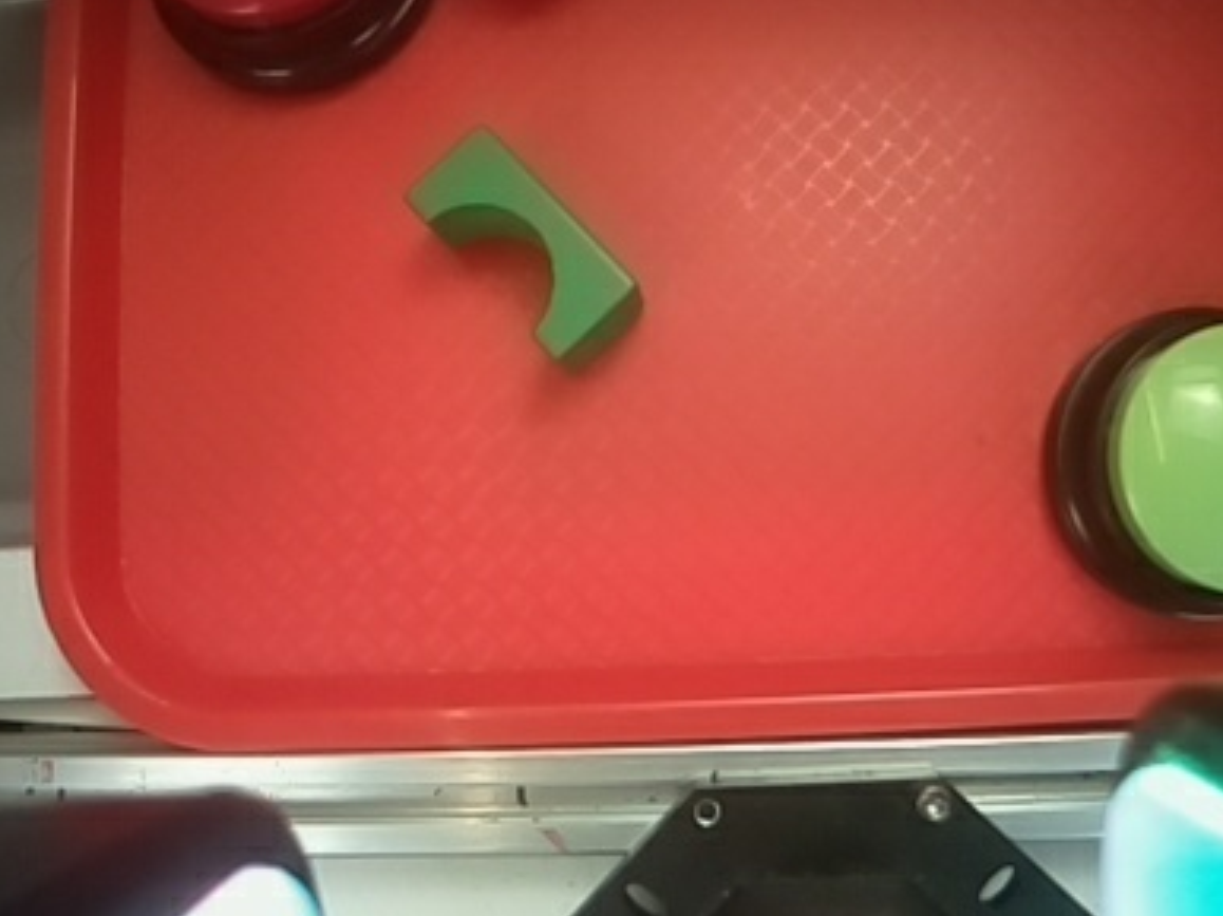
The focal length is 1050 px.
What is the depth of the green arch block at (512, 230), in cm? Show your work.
True size: about 6.6 cm
Endpoints: (444, 156), (611, 338)
Size in pixels = sqrt((611 - 444)^2 + (338 - 156)^2) = 247 px
Depth = focal length * true size / size in pixels = 1050 * 6.6 / 247 = 28.1 cm
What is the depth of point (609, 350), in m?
0.301
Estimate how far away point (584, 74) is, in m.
0.307
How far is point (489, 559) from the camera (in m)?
0.297
